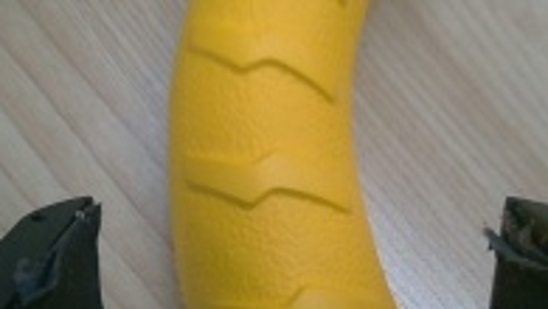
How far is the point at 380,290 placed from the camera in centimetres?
11.4

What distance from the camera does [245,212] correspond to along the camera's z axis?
0.112m

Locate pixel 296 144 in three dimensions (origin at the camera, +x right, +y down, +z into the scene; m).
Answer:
(0.004, -0.002, 0.116)

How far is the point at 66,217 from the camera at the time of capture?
0.089 m

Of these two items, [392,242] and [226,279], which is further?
[392,242]

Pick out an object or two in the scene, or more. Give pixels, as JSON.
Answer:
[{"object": "yellow ring", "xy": [279, 214]}]

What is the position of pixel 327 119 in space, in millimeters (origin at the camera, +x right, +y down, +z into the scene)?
(10, -7, 122)

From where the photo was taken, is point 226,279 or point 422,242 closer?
point 226,279

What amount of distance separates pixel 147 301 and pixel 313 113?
0.204 feet

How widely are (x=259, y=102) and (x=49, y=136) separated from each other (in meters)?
0.065

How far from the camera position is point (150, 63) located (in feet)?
0.532

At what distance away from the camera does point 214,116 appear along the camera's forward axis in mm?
119

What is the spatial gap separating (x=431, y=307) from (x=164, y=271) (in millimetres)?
67

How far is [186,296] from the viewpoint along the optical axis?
11.9cm

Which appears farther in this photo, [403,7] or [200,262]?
[403,7]

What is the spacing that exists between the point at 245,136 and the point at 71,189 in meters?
0.058

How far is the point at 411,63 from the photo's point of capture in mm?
171

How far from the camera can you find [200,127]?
0.120 meters
